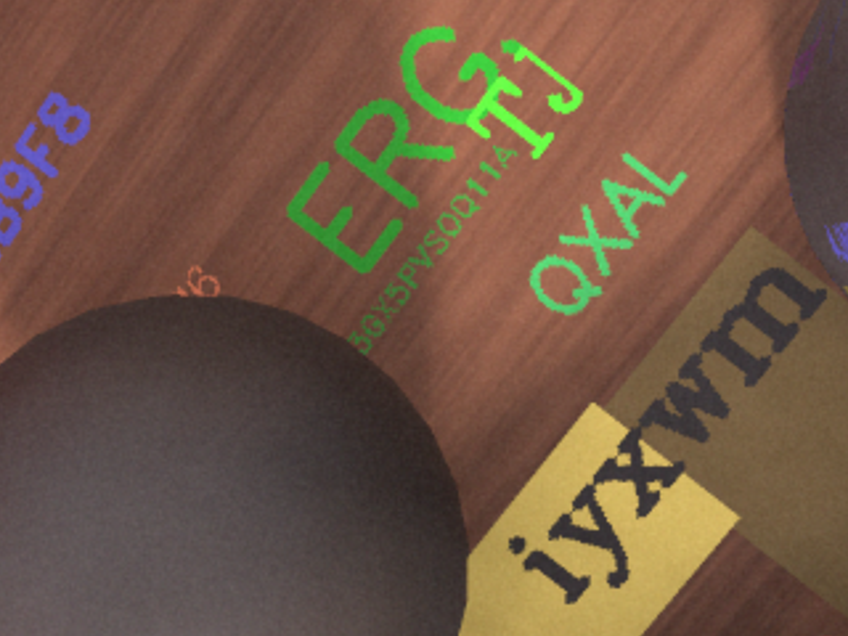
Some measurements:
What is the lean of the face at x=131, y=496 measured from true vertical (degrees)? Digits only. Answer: 66
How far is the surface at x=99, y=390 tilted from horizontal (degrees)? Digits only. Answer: 50
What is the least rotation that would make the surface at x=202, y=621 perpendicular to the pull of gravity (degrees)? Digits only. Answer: 23
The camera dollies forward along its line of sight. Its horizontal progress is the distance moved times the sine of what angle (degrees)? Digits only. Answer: 8
